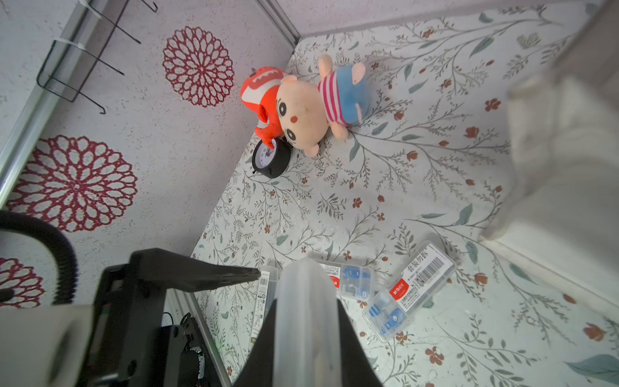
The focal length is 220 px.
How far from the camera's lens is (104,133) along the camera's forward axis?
48.0cm

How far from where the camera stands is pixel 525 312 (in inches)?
8.29

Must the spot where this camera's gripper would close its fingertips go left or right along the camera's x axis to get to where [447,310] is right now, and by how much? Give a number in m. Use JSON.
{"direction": "right", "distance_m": 0.160}

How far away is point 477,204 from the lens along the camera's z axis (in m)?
0.259

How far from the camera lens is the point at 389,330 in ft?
0.888

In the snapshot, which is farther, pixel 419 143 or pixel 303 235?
pixel 303 235

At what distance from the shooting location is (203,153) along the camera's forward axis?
63.0 cm

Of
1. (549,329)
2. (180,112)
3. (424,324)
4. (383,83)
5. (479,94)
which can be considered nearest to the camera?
(549,329)

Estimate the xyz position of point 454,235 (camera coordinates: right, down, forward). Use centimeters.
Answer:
(18.1, 5.2, 26.5)

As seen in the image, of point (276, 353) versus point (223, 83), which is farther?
point (223, 83)

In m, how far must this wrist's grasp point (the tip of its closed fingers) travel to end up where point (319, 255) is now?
0.282

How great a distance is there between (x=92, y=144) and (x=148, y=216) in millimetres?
203

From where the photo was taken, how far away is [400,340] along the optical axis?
0.265 metres

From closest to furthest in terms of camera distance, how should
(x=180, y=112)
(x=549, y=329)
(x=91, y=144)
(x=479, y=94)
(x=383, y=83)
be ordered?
(x=549, y=329) < (x=479, y=94) < (x=383, y=83) < (x=91, y=144) < (x=180, y=112)

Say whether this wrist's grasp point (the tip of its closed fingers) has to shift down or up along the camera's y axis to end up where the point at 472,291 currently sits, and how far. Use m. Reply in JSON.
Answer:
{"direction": "down", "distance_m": 0.054}

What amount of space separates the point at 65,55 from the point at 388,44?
59.3 centimetres

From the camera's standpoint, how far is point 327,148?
431 mm

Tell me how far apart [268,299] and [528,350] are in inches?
13.19

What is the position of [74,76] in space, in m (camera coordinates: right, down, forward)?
(-0.438, -0.198, 0.407)

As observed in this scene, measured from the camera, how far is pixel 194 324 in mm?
488

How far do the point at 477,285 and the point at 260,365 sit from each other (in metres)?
0.272

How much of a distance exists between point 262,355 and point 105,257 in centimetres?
71.7

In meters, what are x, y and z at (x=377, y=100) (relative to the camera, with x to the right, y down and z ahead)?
(0.127, -0.151, 0.393)

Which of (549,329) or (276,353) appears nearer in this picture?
(276,353)

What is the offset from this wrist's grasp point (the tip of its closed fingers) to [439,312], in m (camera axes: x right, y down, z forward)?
(0.153, 0.083, 0.156)

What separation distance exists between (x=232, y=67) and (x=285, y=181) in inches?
14.30

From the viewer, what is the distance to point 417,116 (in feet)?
1.104
